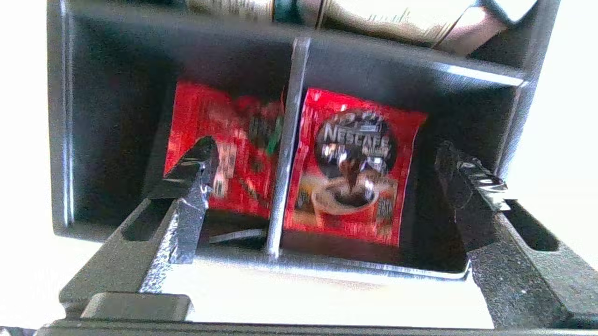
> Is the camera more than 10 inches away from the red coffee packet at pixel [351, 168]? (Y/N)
N.
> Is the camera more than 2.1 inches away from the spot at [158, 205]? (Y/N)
Y.
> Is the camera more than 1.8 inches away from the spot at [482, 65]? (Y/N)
Y.
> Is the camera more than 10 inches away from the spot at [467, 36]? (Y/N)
N.
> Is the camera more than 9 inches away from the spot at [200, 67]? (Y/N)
N.
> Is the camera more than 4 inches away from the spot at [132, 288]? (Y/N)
N.
